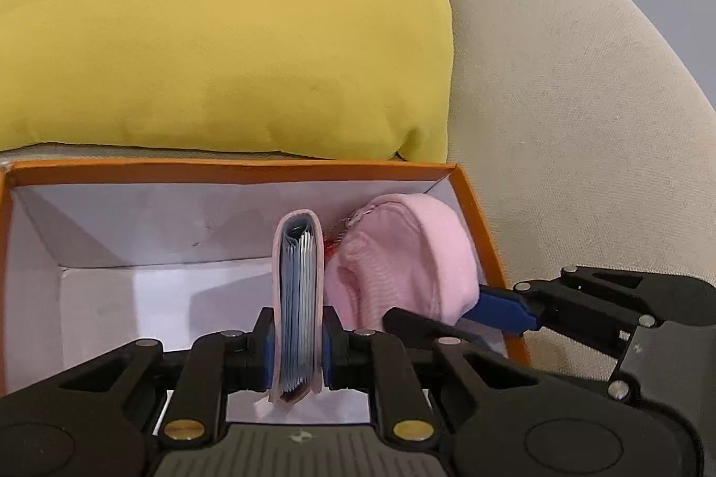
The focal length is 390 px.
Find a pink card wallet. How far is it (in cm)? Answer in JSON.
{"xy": [299, 283], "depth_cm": 13.9}
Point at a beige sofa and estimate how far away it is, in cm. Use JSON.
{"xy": [586, 111], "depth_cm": 27.1}
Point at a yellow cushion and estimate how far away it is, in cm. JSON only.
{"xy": [215, 22], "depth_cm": 21.8}
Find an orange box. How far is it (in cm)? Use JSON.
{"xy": [215, 176], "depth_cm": 15.1}
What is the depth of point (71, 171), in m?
0.121
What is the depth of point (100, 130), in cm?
23.0
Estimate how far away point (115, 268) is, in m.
0.210
